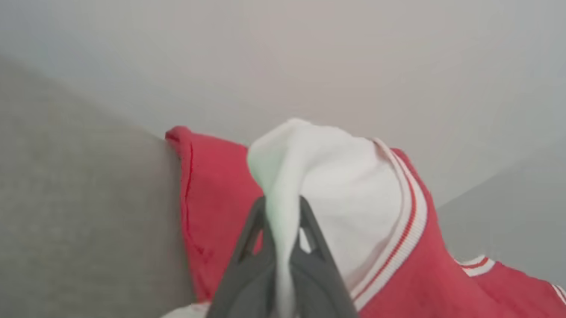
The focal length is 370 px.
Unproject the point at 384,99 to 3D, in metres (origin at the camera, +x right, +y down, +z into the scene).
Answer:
(0.131, -0.077, 0.469)

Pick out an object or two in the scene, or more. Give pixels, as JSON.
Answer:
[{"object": "garment", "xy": [443, 305]}]

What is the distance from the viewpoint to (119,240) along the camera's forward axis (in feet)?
0.696

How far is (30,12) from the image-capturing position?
0.361 meters

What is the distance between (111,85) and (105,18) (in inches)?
3.20

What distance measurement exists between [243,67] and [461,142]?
331 millimetres

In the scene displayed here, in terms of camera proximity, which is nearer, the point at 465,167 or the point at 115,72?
the point at 115,72

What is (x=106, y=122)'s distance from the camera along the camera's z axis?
0.858ft

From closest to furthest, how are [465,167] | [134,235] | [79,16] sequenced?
[134,235] < [79,16] < [465,167]

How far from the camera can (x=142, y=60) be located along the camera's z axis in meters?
0.408

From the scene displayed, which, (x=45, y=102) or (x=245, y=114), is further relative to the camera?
(x=245, y=114)

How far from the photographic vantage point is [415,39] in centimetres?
41.3

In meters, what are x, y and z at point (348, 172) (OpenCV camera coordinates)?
(0.024, 0.005, 0.138)

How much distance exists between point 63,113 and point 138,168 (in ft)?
0.197

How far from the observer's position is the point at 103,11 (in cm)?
36.8

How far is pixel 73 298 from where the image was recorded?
177 mm

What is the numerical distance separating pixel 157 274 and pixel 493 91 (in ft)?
1.474

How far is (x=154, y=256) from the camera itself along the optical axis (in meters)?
0.223
